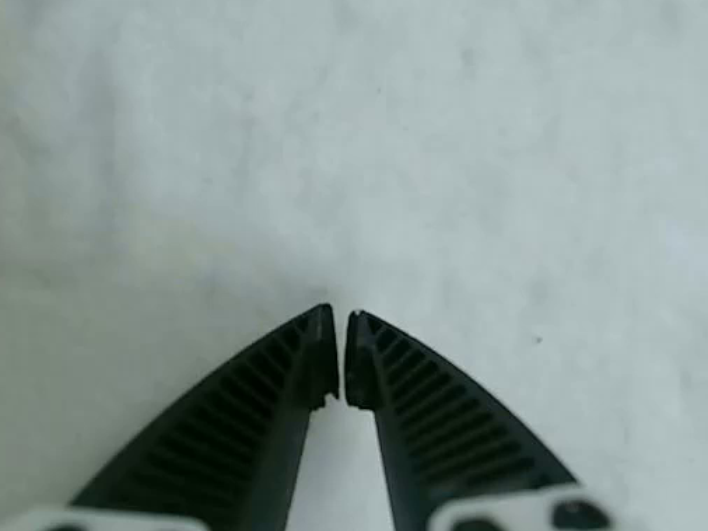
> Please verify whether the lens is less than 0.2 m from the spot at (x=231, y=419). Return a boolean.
true
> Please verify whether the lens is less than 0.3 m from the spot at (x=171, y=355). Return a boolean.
true
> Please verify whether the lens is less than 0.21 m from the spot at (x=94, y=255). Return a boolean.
true
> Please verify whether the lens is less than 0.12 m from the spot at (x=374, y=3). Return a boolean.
false
